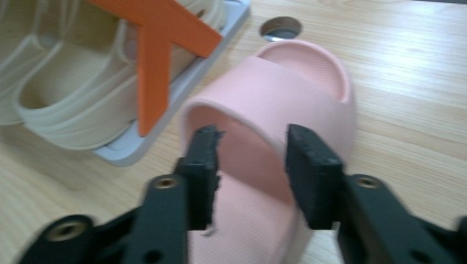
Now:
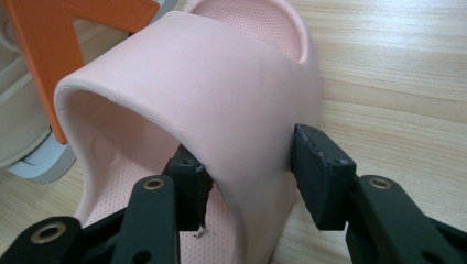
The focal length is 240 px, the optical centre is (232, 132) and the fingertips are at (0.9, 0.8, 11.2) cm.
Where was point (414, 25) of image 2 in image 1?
[425, 82]
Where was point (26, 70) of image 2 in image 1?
[128, 77]
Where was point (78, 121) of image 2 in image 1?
[189, 126]
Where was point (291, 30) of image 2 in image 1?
[335, 76]
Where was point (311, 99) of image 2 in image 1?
[348, 128]
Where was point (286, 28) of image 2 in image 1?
[332, 74]
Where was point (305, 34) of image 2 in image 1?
[347, 81]
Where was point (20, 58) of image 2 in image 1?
[126, 68]
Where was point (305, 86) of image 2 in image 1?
[344, 117]
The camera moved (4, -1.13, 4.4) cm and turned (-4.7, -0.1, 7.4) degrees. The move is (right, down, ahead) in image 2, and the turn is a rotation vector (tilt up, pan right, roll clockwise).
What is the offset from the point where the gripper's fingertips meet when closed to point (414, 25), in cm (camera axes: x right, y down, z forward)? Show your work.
Same point in image 1: (425, 82)
Lens distortion: small, but there's too little parallax to triangulate reliably
Depth by eye ≈ 15.7 cm
Right of the camera ≈ 12.1 cm
Down from the camera ≈ -7.1 cm
From the fingertips = (right, down, depth) − fingertips = (12.1, -7.1, 15.7) − (0.9, 0.8, 11.2) = (11.2, -7.9, 4.5) cm
Would closing now pinch that exact spot? no
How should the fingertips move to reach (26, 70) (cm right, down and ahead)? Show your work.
Same point in image 1: (128, 77)
Lens distortion: small
Without the rotation = (128, 77) rotated by (4.7, 0.1, -7.4) degrees = (119, 70)
Disparity in x = 119 − 26 = 93 px
Pixels from centre = 119 − 232 = -113 px
Depth = (focal length × move right − pixels from centre × move ahead) ÷ disparity = (240 × 4 − (-113) × 4.4) ÷ 93 = (960 − (-497.2)) ÷ 93 = 1457.2 ÷ 93 = 15.7 cm
Right of the camera = (x − centre x) × depth ÷ focal length = (26 − 232) × 15.7 ÷ 240 = -13.5 cm
Down from the camera = (y − centre y) × depth ÷ focal length = (70 − 132) × 15.7 ÷ 240 = -4.1 cm
From the fingertips = (right, down, depth) − fingertips = (-13.5, -4.1, 15.7) − (0.9, 0.8, 11.2) = (-14.4, -4.9, 4.5) cm
Would closing now pinch that exact spot? no
